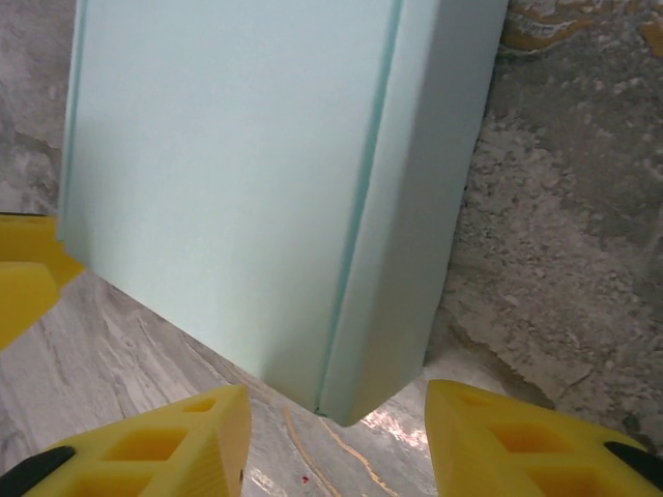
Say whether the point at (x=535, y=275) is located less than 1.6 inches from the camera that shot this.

No

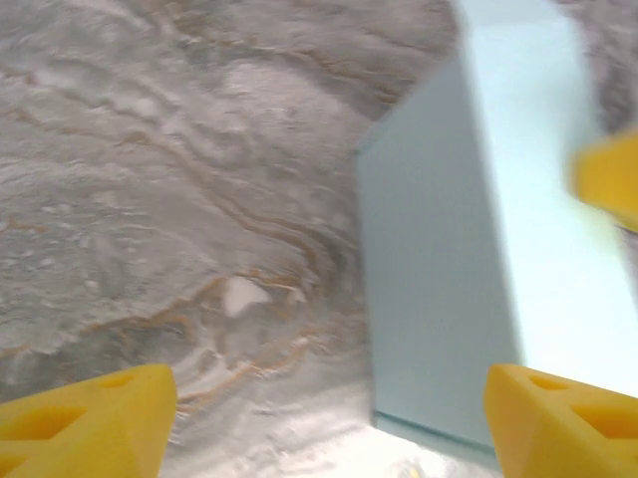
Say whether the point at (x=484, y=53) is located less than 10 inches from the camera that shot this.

Yes

